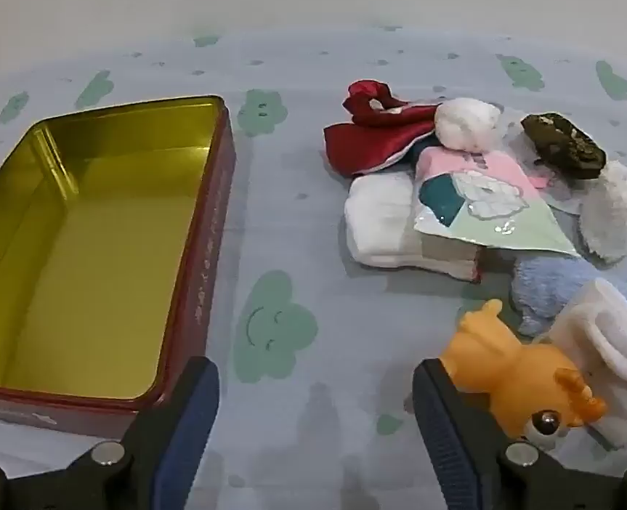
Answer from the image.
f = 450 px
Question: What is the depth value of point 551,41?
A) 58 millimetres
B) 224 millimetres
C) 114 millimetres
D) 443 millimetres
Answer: D

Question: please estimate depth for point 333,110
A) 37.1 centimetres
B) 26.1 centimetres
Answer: A

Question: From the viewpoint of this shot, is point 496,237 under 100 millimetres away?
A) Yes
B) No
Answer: B

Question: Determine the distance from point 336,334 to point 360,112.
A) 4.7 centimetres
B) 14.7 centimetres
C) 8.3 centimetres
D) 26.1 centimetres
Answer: B

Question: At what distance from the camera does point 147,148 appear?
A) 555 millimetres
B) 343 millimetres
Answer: B

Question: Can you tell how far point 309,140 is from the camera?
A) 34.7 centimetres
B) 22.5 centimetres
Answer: A

